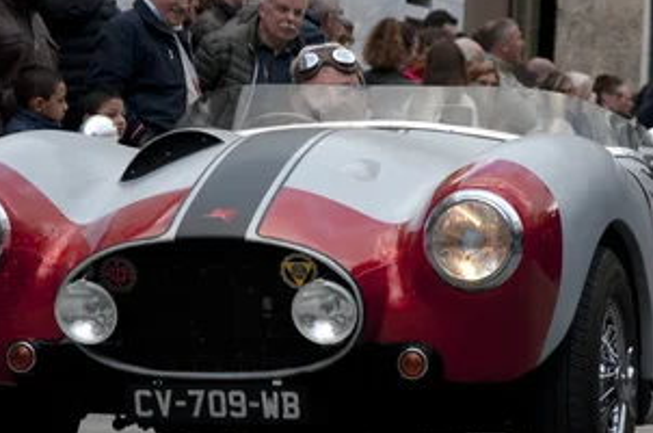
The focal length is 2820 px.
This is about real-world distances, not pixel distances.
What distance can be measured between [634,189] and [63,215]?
163 centimetres

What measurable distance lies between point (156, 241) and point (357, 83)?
235cm

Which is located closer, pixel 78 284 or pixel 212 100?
pixel 78 284

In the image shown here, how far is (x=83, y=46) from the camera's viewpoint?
13008 mm

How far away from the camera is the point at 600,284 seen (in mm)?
7406

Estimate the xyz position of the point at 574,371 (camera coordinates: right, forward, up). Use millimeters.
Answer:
(640, 7281, -400)

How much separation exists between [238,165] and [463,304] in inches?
31.3

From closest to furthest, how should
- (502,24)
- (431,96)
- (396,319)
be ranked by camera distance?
(396,319)
(431,96)
(502,24)

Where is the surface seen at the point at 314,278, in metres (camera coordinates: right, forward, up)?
(-0.03, 7.11, -0.16)

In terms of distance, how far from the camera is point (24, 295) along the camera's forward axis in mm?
7371

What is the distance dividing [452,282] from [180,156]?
1097 mm

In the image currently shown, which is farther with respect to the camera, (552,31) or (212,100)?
(552,31)

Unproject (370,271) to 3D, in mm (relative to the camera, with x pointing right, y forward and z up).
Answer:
(111, 7085, -139)

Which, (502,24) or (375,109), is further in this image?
(502,24)

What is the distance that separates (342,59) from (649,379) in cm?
188

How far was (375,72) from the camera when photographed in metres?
12.5

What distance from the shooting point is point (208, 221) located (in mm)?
7179

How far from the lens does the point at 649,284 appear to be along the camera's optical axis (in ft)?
25.9

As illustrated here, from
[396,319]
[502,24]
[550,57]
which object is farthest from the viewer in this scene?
[550,57]

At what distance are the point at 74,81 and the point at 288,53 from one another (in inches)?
60.4

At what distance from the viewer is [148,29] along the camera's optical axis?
12044mm

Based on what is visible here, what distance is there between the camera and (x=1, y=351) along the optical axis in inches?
291

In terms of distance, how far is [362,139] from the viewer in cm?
784
